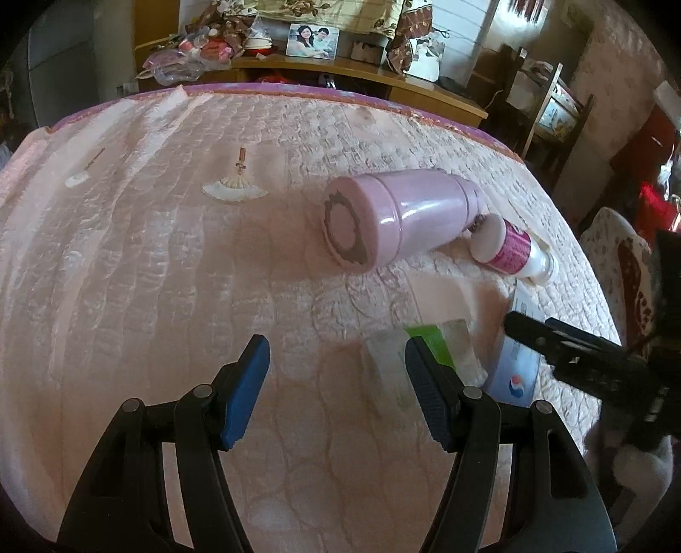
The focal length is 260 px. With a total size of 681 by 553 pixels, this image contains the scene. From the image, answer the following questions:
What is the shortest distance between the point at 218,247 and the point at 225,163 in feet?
0.420

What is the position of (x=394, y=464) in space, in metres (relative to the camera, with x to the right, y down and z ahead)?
(0.035, 0.112, 0.128)

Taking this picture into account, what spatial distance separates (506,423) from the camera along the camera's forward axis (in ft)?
0.204

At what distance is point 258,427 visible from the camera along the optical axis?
0.130m

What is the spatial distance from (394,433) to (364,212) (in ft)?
0.451

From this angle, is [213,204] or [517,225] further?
[517,225]

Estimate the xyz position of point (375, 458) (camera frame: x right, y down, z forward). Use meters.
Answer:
(0.023, 0.106, 0.129)

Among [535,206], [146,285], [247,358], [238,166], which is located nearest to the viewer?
[247,358]

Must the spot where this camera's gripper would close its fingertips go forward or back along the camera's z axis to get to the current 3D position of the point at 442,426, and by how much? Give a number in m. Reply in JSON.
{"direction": "back", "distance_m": 0.062}

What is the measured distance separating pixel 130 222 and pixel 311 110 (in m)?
0.340

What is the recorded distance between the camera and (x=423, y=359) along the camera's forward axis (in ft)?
0.315

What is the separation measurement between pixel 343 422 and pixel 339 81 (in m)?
1.435

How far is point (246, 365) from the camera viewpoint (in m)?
0.092

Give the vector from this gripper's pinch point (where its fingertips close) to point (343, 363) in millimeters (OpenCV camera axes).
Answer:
(4, 18, 32)

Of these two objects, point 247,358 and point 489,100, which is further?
point 489,100

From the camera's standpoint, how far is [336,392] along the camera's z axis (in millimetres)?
150

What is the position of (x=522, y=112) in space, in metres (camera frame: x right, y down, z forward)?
(0.992, -0.890, 0.922)

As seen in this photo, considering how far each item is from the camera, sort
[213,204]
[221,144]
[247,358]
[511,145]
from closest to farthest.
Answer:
[247,358]
[213,204]
[221,144]
[511,145]

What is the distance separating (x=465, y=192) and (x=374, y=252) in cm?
11.5

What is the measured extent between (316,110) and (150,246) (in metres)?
0.355

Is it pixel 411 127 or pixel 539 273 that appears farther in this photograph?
pixel 411 127

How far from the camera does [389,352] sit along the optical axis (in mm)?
151

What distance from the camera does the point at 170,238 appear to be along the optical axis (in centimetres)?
19.0

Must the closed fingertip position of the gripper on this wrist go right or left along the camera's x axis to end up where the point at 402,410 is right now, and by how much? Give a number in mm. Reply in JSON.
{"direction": "right", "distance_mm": 42}

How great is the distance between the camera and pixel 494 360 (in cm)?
16.2

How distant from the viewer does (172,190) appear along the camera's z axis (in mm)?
223

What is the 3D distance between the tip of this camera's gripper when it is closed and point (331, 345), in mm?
38
